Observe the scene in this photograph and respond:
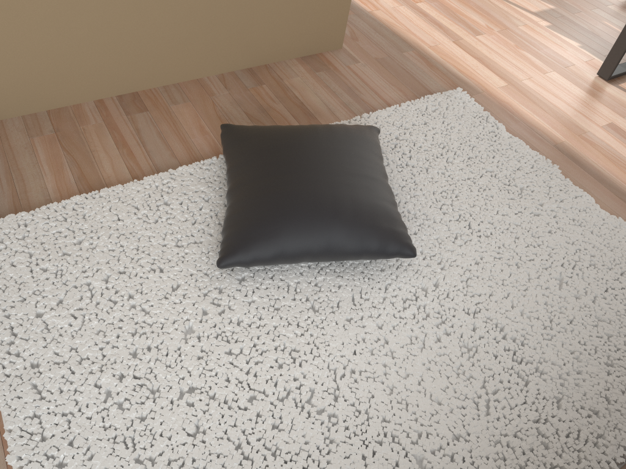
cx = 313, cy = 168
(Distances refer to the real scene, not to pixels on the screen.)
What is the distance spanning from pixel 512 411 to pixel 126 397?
96cm

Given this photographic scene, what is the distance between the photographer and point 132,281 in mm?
1498

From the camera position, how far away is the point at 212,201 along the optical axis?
5.77 ft

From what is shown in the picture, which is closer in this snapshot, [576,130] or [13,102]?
[13,102]

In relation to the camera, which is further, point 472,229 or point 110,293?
point 472,229

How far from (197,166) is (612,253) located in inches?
56.8

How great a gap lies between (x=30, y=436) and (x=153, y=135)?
1.08 m

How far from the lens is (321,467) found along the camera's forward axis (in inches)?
47.9

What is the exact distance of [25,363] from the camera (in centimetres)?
130

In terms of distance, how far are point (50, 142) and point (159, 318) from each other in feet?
2.80

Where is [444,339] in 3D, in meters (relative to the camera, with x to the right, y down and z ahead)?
(0.37, 0.48, 1.50)

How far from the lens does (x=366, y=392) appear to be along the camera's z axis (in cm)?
136

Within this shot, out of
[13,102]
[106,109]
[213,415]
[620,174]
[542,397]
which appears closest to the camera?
[213,415]

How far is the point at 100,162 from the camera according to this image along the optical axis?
1.86 meters

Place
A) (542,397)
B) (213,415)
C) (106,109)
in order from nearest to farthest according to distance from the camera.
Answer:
(213,415)
(542,397)
(106,109)

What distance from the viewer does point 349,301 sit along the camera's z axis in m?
1.55

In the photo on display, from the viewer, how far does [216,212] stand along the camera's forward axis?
1.72 meters

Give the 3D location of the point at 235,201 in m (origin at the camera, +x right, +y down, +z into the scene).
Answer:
(-0.24, 0.10, 1.63)

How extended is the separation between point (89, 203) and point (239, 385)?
76 centimetres

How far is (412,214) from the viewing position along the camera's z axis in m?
1.83

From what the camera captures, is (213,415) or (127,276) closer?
(213,415)

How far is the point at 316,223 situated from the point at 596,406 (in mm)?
879

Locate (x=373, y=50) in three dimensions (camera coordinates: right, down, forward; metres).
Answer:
(0.30, -0.58, 2.66)
